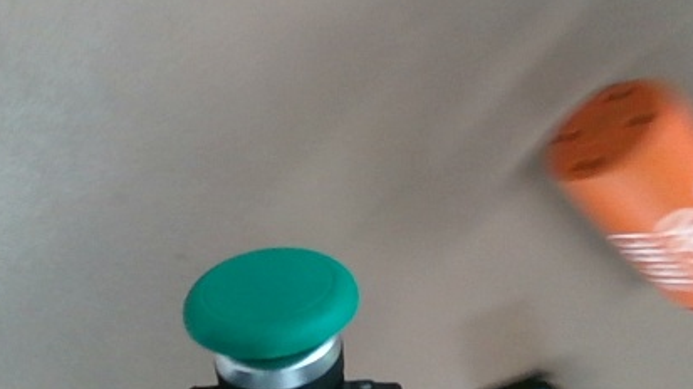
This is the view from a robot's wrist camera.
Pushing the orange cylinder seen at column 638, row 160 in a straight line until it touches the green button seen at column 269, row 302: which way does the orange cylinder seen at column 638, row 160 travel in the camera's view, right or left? Left.
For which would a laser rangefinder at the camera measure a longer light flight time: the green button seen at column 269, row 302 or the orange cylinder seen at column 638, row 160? The orange cylinder.
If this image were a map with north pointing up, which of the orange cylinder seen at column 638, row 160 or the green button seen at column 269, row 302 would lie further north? The orange cylinder.
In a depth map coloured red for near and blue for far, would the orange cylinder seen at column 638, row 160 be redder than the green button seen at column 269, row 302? No.
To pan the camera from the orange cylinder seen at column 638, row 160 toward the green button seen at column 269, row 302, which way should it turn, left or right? Left.
